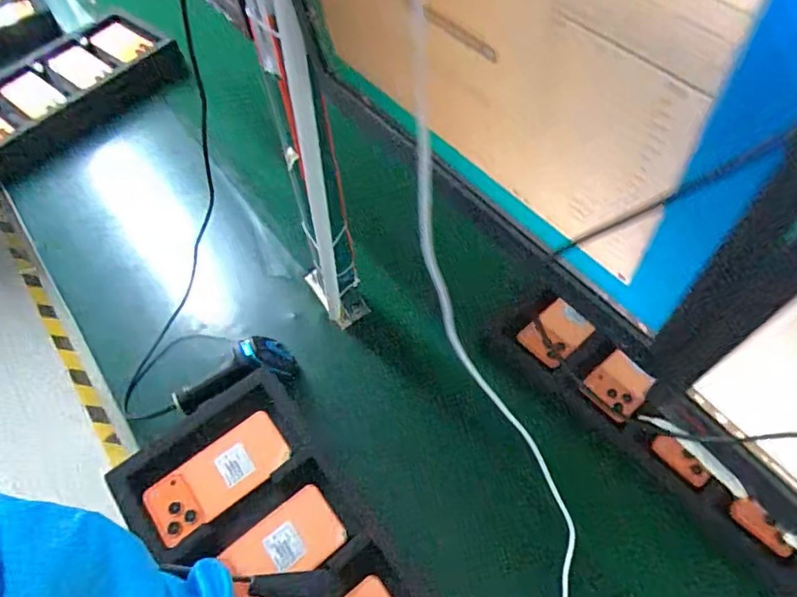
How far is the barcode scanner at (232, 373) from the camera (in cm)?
74.2
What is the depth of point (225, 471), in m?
0.612
